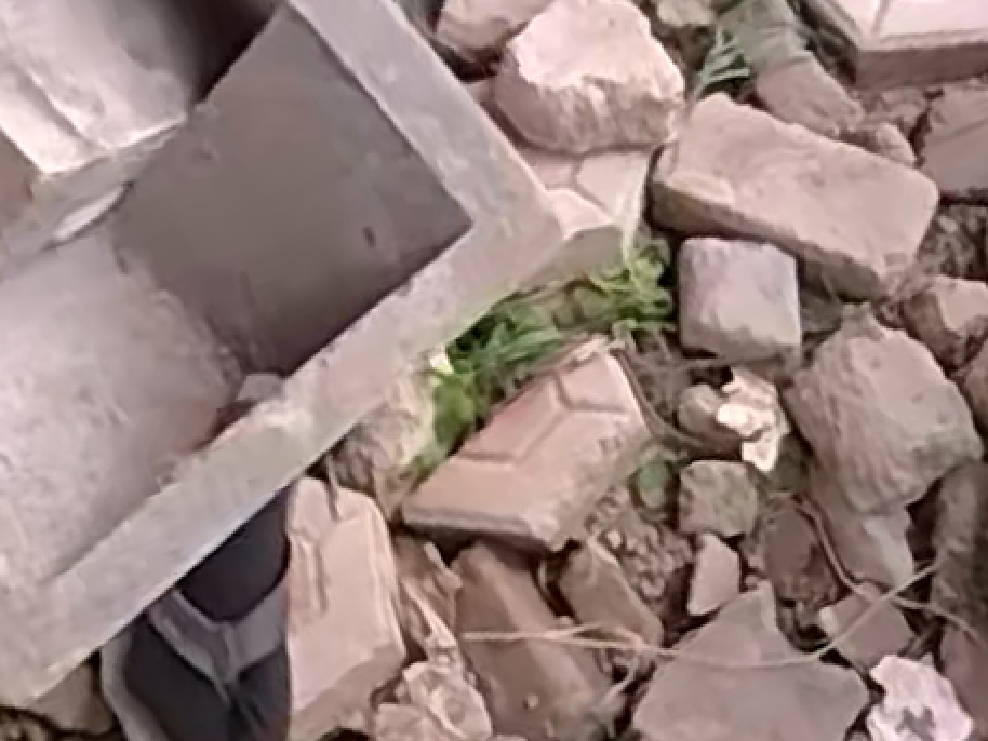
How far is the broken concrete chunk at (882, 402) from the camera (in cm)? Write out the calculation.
Endpoints: (823, 341), (937, 485)
Physical span ~ 13.9 cm
Apparent span = sqrt((937 - 823)**2 + (485 - 341)**2) = 184 px
Focal length ~ 1430 px
Distance from the camera = focal length * physical span / apparent span = 1430 * 13.9 / 184 = 108.0 cm
